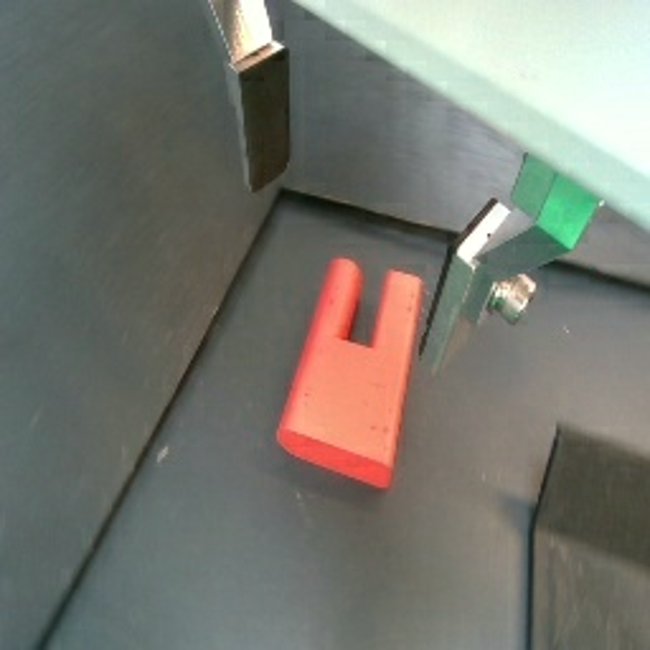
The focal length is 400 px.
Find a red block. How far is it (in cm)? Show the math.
Position in the image: (346, 397)
Edges: (304, 358), (405, 383)
Size in pixels = sqrt((405 - 304)^2 + (383 - 358)^2) = 104 px
Actual size ≈ 5.7 cm
Depth = focal length * actual size / size in pixels = 400 * 5.7 / 104 = 21.9 cm
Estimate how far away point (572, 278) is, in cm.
28.0
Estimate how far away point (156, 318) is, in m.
0.24
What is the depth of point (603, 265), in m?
0.27
